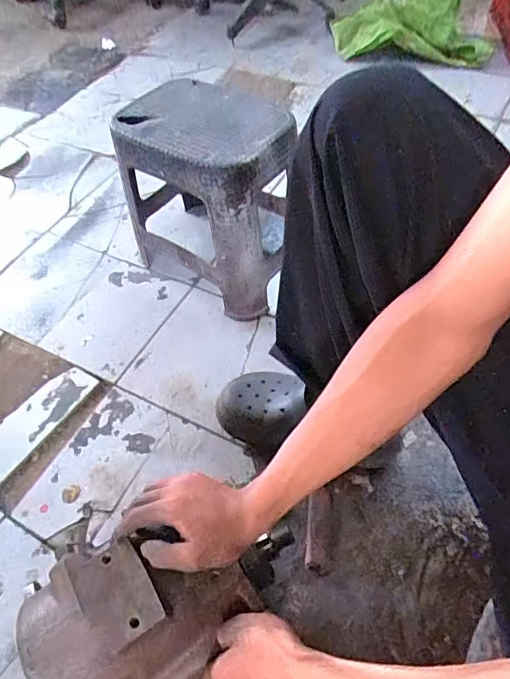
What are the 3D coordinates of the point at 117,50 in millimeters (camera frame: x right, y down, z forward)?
(-449, -945, 1598)

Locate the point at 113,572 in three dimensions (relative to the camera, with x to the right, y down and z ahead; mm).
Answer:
(-132, 218, 458)

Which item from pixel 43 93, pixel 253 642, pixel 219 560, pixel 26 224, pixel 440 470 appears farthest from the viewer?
pixel 43 93

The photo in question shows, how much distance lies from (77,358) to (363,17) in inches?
49.97

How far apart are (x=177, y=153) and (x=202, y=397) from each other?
15.07 inches

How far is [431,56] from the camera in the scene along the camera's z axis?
4.430 ft

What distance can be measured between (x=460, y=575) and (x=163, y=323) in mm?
619

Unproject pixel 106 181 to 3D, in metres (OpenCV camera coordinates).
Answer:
(-0.365, -0.389, 1.203)

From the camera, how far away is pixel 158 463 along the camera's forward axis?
0.75 m

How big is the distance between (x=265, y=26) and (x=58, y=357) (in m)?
1.31

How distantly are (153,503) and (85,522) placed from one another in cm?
30.2

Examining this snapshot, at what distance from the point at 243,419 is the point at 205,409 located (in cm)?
9.3

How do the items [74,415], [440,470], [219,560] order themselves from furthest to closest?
[74,415]
[440,470]
[219,560]

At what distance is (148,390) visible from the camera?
2.704 ft

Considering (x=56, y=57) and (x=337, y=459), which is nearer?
(x=337, y=459)

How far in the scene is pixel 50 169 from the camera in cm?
123.1

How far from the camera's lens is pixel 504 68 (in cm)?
134.5

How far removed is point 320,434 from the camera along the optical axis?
16.64 inches

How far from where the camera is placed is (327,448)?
0.42 meters

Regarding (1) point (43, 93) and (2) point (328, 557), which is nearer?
(2) point (328, 557)

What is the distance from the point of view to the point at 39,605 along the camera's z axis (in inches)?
17.93

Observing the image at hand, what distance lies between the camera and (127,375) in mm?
847

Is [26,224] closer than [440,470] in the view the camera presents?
No
